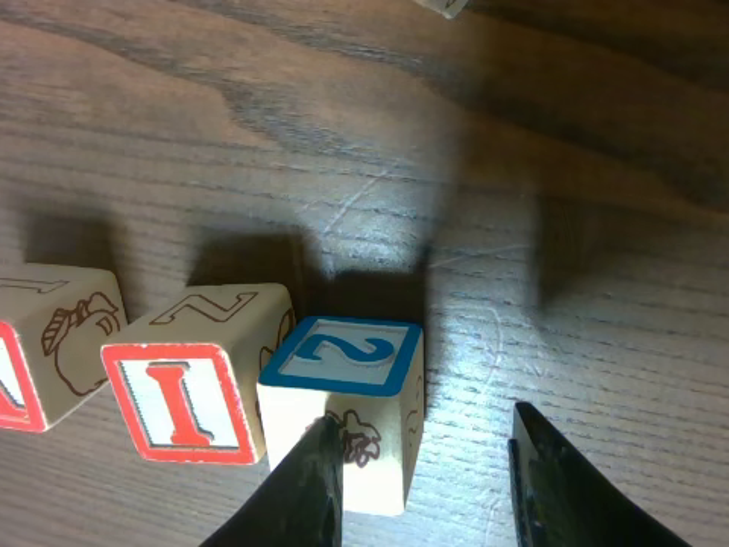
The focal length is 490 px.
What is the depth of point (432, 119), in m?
0.100
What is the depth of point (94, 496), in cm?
16.5
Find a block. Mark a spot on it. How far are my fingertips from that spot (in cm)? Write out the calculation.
Where the fingertips would meet: at (410, 452), depth ≈ 9.5 cm
Block: at (23, 327), depth ≈ 10.4 cm
Ahead = object depth − fingertip depth = 10.4 − 9.5 = 0.9 cm
Right of the fingertips ≈ -8.3 cm
Down from the fingertips ≈ -2.3 cm
Total distance = √(ahead² + right² + down²) = √(0.9² + (-8.3)² + (-2.3)²) = 8.7 cm
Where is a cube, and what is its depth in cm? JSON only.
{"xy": [184, 362], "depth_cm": 9.7}
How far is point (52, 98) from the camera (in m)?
0.114
